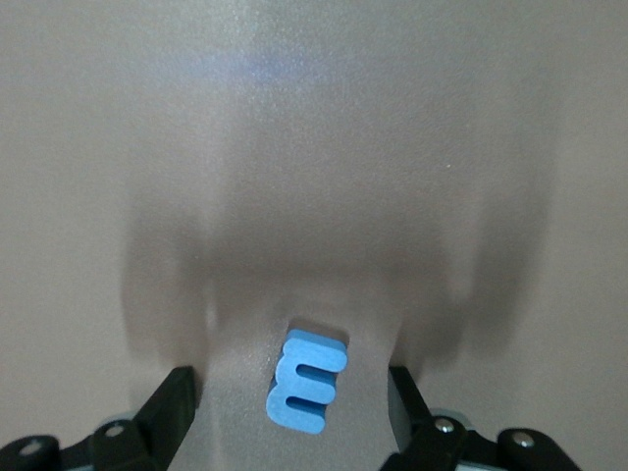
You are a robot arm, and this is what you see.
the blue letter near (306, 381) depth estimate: 5.4 in
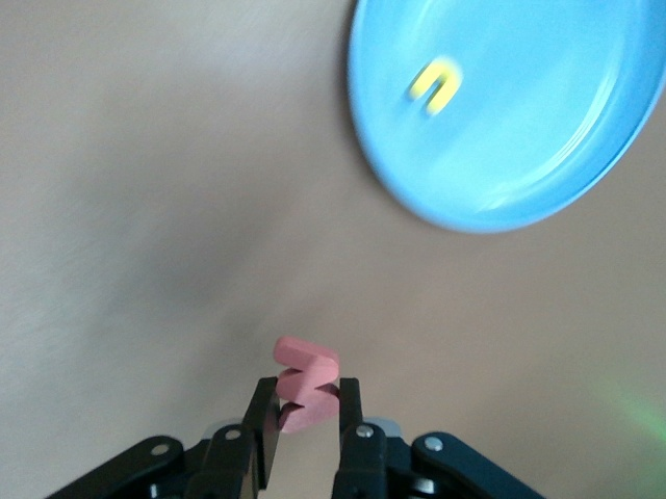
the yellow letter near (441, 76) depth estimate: 9.2 in
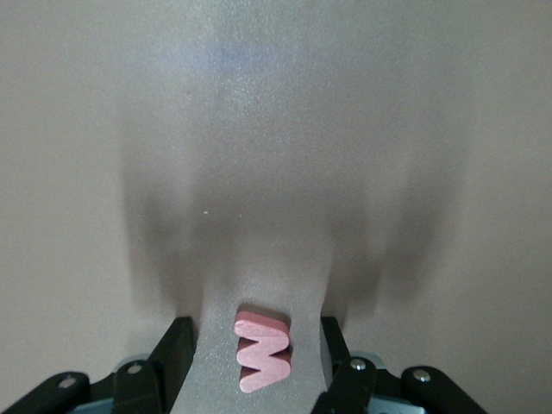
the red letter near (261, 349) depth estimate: 5.8 in
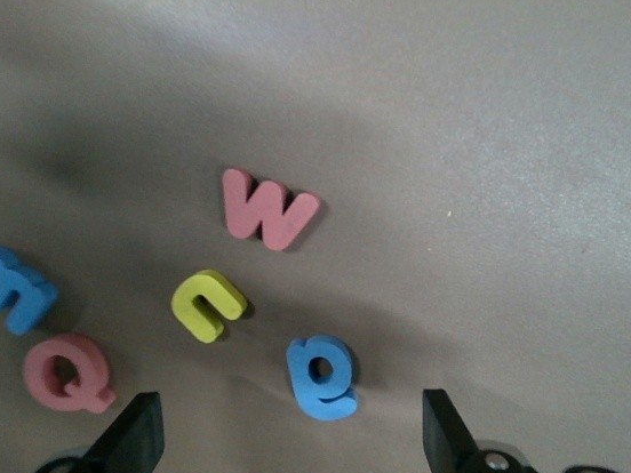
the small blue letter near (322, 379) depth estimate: 6.9 in
